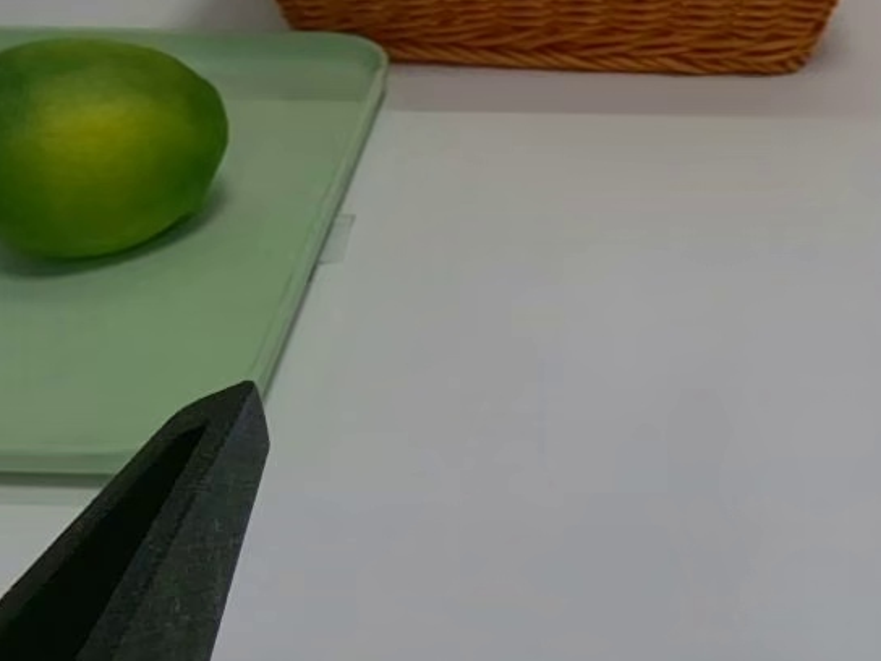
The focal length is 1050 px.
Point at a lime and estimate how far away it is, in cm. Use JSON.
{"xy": [78, 151], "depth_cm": 29.7}
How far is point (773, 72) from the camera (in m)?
0.449
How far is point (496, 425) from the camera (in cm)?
28.3
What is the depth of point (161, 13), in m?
0.499
